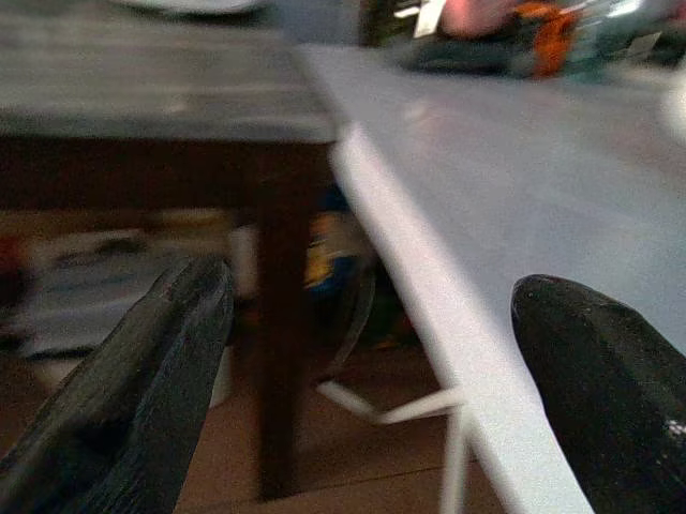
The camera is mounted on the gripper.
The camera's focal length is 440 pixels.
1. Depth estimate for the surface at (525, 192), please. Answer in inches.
11.0 inches
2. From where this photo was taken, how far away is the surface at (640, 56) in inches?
29.9 inches
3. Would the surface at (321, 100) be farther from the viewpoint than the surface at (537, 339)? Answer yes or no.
yes
